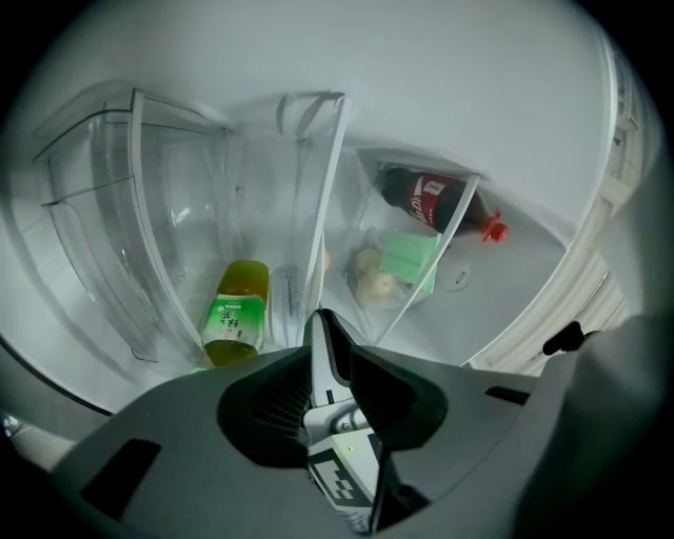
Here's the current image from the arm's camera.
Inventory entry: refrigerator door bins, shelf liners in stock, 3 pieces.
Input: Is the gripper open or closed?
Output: It appears nearly closed.
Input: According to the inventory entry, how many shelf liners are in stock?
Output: 3 pieces
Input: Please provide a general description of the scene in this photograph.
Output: The photograph appears to show the interior of a refrigerator door with clear and white storage bins, viewed through a wide-angle lens. The bins hold a bottle with a green label, a dark bottle with a red label and red cap, and a few pale rounded items beside a light green object. A gripper with black fingers extends into view from the bottom.
Input: I'm checking: the green tea bottle at column 237, row 313 further than 10 cm from the camera? (Y/N)
Output: Y
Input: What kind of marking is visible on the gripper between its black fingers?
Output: A black and white square-patterned marker is visible there.
Input: What is the true 3D distance from point column 468, row 240 to the green tea bottle at column 237, row 313? Report lengths in centimeters.
Output: 53.8
